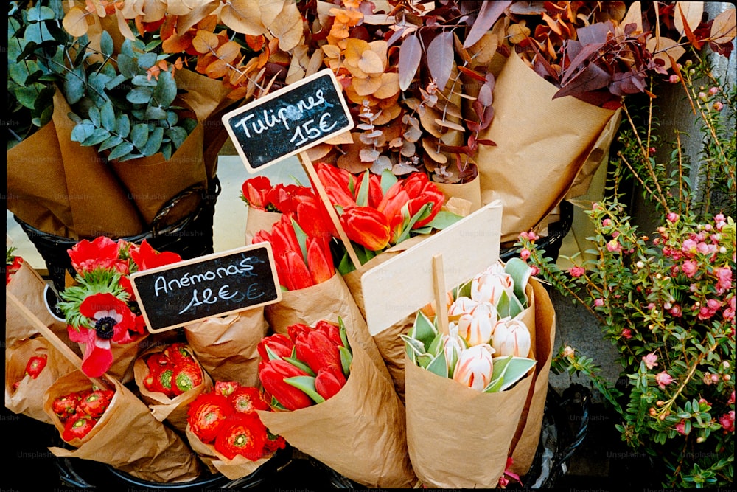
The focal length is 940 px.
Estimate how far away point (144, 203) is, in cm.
121.0
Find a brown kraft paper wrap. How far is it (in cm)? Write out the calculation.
Pixel: (538, 383)
Edges: (523, 474), (547, 291)
Size in the image = sqrt((547 - 523)**2 + (474 - 291)**2) = 185 px
Actual size ~ 18.1 cm
Distance from the camera = focal length * actual size / size in the image = 940 * 18.1 / 185 = 92.0 cm
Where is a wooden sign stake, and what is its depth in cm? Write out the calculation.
Pixel: (329, 208)
Edges: (301, 152), (359, 267)
Size in the image = sqrt((359 - 301)**2 + (267 - 152)**2) = 129 px
Actual size ~ 12.8 cm
Distance from the camera = focal length * actual size / size in the image = 940 * 12.8 / 129 = 93.3 cm
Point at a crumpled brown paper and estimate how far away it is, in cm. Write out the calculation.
Pixel: (536, 147)
Edges: (513, 240), (553, 86)
Size in the image = sqrt((553 - 513)**2 + (240 - 86)**2) = 159 px
Actual size ~ 18.2 cm
Distance from the camera = focal length * actual size / size in the image = 940 * 18.2 / 159 = 107.6 cm
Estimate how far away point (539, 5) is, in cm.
104.7
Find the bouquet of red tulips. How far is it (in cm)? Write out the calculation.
Pixel: (336, 403)
Edges: (278, 334), (404, 486)
Size in the image = sqrt((404 - 278)**2 + (486 - 334)**2) = 197 px
Actual size ~ 17.8 cm
Distance from the camera = focal length * actual size / size in the image = 940 * 17.8 / 197 = 84.9 cm
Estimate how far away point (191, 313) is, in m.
0.924
